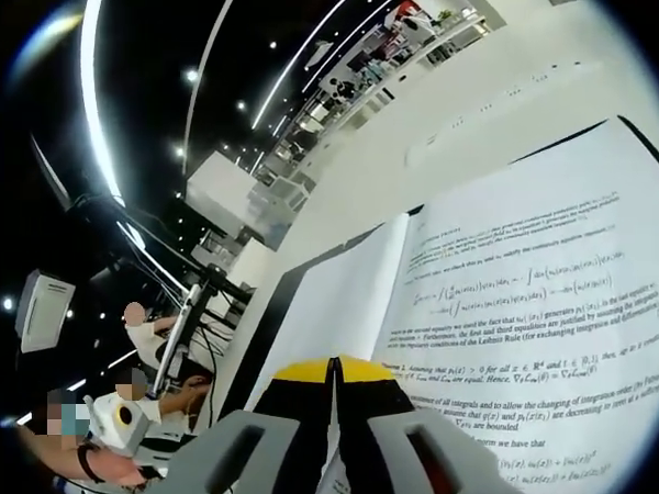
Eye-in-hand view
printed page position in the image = [518, 307]
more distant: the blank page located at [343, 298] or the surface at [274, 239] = surface at [274, 239]
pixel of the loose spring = not in this picture
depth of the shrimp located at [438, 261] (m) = shrimp not found
